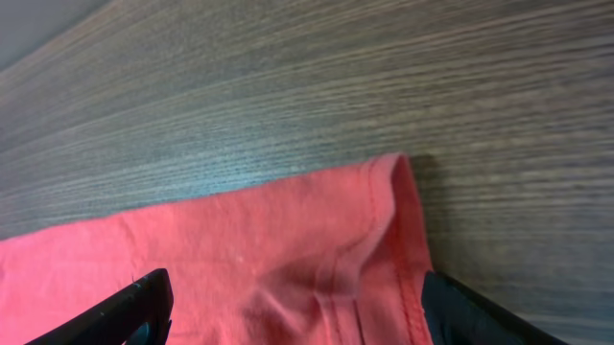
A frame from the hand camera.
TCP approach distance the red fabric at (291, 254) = 0.038 metres
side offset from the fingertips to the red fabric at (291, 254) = 0.006 metres left
